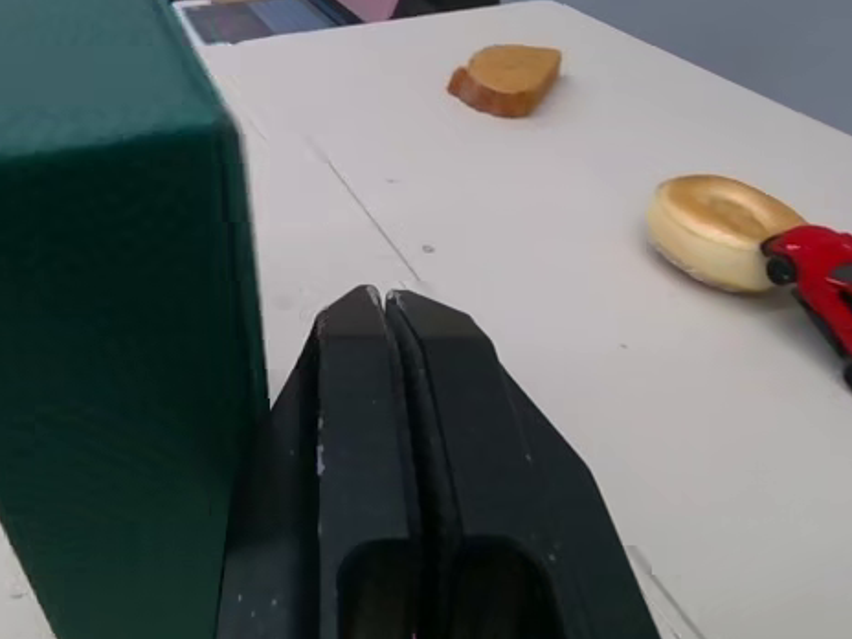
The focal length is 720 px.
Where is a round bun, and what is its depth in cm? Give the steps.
Position in the image: (709, 223)
Edges: (655, 197), (758, 249)
Apparent size = √((758 − 655)² + (249 − 197)²) = 115 px
Physical size ≈ 6.3 cm
Distance = focal length × physical size ÷ apparent size = 720 × 6.3 ÷ 115 = 39.4 cm
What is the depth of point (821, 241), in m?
0.345
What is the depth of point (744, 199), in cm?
40.2
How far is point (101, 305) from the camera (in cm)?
6.8
